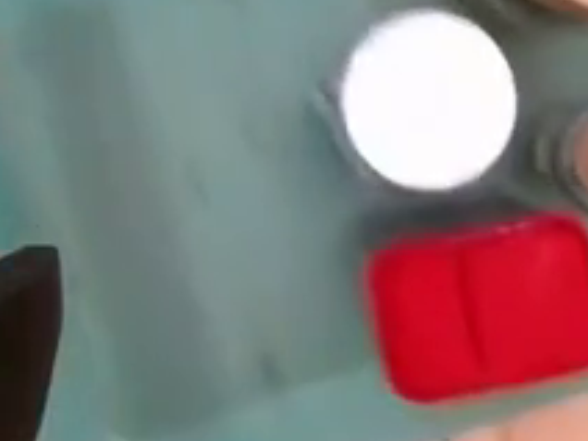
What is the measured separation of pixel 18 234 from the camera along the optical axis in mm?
346

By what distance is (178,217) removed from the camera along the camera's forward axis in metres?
0.346

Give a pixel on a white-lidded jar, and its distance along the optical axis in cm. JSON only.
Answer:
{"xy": [428, 92], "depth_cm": 23.3}

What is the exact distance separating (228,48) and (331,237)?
0.082 m

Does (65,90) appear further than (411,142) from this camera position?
Yes

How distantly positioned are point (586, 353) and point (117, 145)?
0.595ft

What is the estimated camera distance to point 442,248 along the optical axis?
0.870ft

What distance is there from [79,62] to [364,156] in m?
0.150

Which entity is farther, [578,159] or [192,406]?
[192,406]

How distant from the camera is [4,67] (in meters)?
0.338

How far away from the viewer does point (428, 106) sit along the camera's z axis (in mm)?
233

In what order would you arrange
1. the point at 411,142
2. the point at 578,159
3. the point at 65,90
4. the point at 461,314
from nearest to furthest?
the point at 411,142, the point at 461,314, the point at 578,159, the point at 65,90

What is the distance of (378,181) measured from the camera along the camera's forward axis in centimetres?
25.1

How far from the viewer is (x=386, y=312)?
26.8 cm

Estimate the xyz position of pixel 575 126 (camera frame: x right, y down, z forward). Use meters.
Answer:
(0.091, -0.031, 0.295)

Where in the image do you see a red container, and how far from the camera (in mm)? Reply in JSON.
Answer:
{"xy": [486, 309], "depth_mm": 265}

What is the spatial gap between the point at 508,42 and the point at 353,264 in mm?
103

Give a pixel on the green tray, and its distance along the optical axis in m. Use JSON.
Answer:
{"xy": [120, 184], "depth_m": 0.344}

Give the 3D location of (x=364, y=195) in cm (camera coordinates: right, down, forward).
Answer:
(2.7, -1.0, 34.7)

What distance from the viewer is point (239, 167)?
0.344 meters
